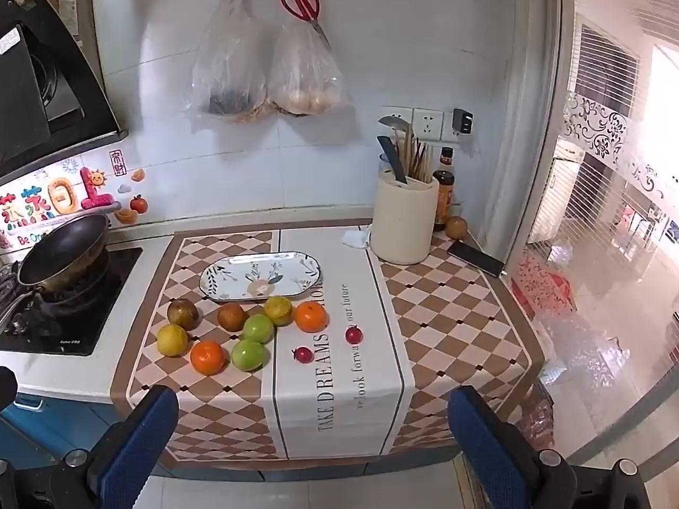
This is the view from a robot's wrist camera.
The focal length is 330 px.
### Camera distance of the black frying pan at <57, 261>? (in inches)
Maybe 28.7 inches.

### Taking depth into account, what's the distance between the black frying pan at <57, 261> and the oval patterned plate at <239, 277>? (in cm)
It comes to 57.1 centimetres.

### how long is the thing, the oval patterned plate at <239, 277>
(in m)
About 0.279 metres.

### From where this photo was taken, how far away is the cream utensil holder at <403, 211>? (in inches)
Looks like 26.9 inches.

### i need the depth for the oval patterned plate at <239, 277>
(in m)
I'd estimate 0.755 metres.

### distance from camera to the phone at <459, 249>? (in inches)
The phone at <459, 249> sits about 31.9 inches away.

